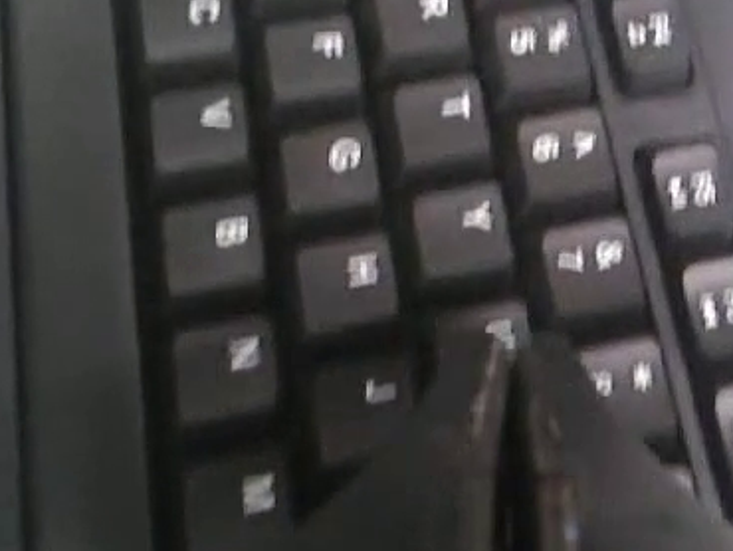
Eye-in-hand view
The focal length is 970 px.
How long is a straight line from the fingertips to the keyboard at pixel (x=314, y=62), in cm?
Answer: Approximately 7.5 centimeters.
